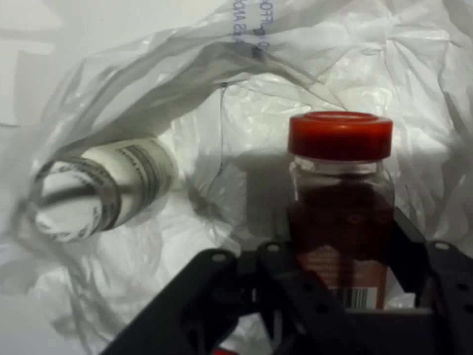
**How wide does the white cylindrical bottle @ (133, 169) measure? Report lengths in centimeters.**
Looks like 4.2cm.

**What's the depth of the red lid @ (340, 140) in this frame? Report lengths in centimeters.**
Its depth is about 13.6cm.

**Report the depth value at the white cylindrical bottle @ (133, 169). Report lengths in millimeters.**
About 191mm.

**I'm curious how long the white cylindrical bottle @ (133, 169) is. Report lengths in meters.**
It comes to about 0.085m.

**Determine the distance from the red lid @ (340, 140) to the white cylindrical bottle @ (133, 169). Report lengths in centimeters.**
11.4cm

